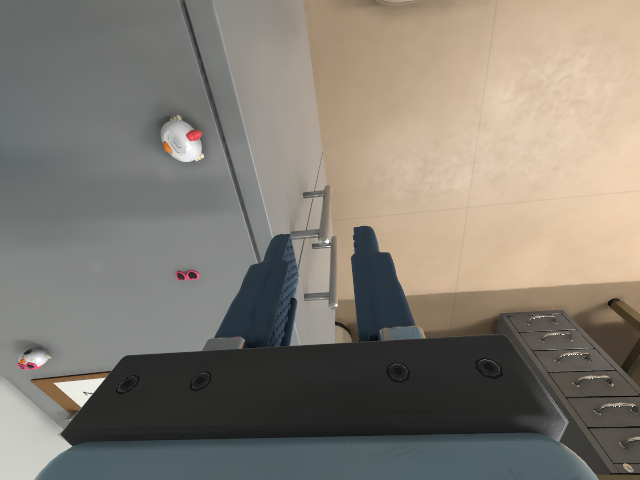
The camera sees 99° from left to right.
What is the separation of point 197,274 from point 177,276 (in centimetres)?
2.1

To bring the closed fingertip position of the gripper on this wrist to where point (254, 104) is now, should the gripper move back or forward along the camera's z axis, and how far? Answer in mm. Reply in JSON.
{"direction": "forward", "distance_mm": 68}

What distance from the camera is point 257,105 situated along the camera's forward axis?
0.752ft

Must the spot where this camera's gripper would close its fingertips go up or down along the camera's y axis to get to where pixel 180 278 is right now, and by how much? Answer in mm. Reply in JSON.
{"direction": "down", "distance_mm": 30}

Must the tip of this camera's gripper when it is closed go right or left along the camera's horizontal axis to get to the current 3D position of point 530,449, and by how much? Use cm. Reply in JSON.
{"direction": "right", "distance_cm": 2.9}

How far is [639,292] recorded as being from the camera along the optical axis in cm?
120.7

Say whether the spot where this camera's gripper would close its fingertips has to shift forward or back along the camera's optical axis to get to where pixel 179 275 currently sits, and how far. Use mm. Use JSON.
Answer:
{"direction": "forward", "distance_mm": 109}

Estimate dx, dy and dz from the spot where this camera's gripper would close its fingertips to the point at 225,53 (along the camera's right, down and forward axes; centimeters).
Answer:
(-6.3, -12.6, 2.1)

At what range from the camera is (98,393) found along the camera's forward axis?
6.2 centimetres

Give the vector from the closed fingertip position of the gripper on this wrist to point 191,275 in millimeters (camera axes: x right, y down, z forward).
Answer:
(-126, 27, 108)

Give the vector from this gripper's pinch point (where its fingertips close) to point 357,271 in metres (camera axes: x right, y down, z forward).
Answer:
(0.012, 0.006, -0.045)

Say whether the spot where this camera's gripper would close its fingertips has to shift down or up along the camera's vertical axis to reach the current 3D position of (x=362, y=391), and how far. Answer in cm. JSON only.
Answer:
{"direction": "down", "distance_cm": 2.3}

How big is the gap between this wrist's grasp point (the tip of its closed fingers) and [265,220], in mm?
96

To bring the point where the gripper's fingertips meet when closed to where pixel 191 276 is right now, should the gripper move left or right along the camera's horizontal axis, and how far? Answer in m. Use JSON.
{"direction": "left", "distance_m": 0.126}

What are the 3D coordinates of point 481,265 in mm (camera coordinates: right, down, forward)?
(698, 110, 1182)

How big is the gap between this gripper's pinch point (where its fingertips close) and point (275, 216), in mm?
113

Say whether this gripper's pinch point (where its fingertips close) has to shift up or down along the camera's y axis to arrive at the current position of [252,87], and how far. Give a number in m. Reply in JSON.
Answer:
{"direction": "up", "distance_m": 0.130}

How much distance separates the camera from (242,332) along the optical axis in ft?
0.281
